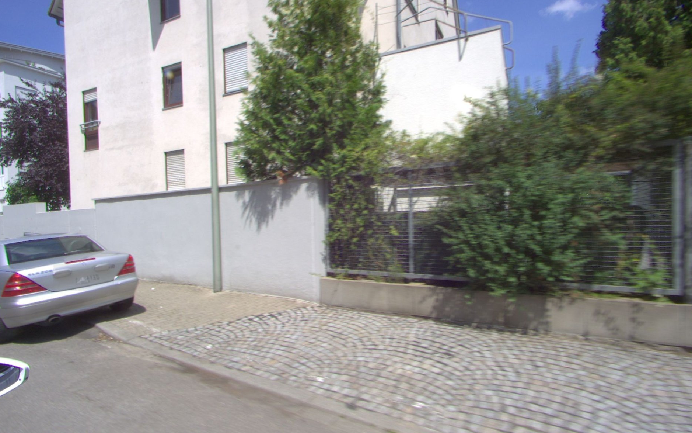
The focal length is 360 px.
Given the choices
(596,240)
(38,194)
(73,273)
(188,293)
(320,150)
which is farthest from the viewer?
(38,194)

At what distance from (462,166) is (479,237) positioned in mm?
928

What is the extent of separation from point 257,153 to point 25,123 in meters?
15.7

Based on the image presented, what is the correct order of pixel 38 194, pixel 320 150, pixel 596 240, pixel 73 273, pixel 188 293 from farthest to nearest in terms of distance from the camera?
pixel 38 194
pixel 188 293
pixel 320 150
pixel 73 273
pixel 596 240

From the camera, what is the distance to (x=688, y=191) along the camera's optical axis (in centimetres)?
359

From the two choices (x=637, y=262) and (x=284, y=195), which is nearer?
(x=637, y=262)

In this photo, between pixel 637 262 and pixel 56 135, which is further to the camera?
pixel 56 135

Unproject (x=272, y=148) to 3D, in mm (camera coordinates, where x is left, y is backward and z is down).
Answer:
(1227, -6125, -1092)

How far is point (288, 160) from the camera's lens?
6031mm

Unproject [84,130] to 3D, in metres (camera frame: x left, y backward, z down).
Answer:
(10.18, -14.23, -3.23)

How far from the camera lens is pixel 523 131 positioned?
4068 millimetres

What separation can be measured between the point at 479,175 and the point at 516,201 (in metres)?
0.57

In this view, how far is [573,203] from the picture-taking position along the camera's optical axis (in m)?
3.83

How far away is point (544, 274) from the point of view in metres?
4.03

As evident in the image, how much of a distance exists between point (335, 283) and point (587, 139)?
3.76m

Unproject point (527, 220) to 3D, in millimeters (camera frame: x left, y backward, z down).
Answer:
(-2087, -4146, 45)

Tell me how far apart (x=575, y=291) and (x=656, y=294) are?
2.34 ft

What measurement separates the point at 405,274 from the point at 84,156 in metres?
14.4

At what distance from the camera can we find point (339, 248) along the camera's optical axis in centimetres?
657

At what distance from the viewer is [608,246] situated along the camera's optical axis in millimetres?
4023

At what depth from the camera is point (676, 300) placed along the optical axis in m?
3.86

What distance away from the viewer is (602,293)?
13.8 ft
